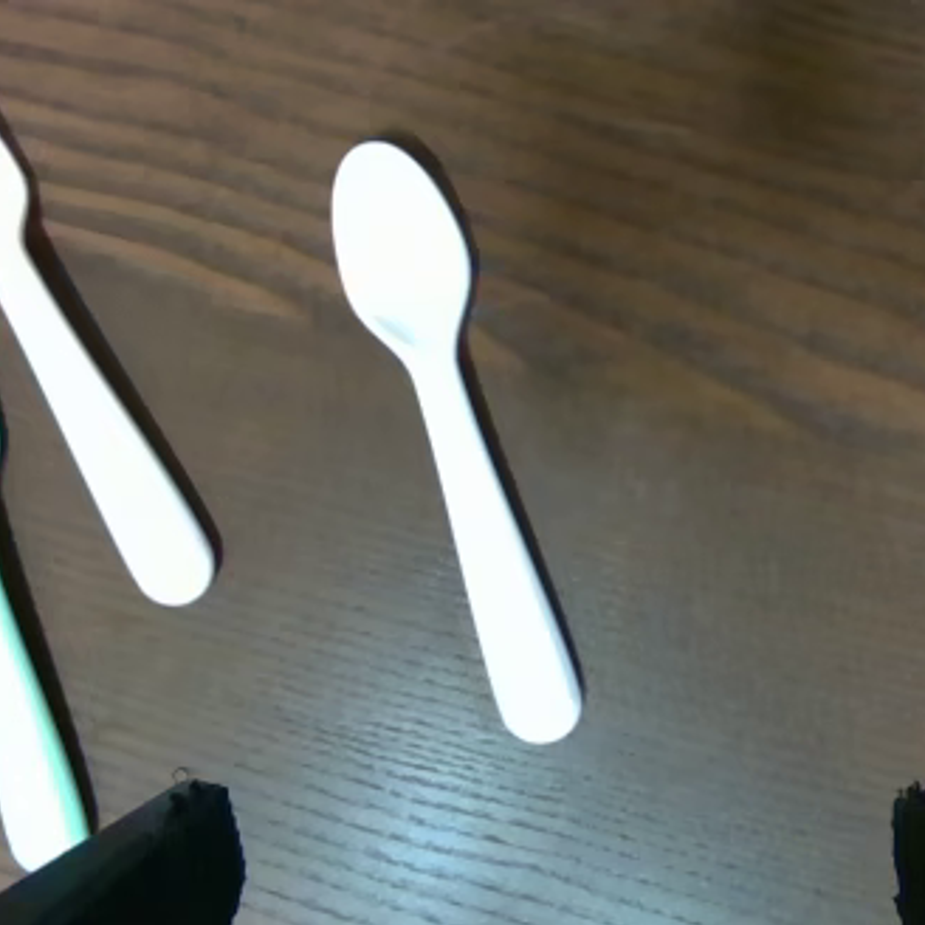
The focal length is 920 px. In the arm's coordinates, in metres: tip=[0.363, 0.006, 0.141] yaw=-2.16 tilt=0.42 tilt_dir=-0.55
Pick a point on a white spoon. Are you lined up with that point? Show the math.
White spoon: pixel (401, 243)
Going straight down, the gripper lands at: (563, 618)
Offset right in the image ≈ -0.042 m
Offset up in the image ≈ 0.097 m
Image right, in the arm's axes = (cos(yaw), sin(yaw)) = (cos(-2.16), sin(-2.16)) = (-0.556, -0.831)
Image up, in the arm's axes = (-sin(yaw), cos(yaw)) = (0.831, -0.556)
Move = offset right * image right + offset up * image up = -0.042 * (-0.556, -0.831) + 0.097 * (0.831, -0.556) = (0.104, -0.019) m
New position = tip + move = (0.363, 0.006) + (0.104, -0.019) = (0.467, -0.013) m
Distance to move = sqrt(0.104^2 + (-0.019)^2) = 0.106 m
Lined up (within 0.02 m)? 0.106 >= 0.02, so no
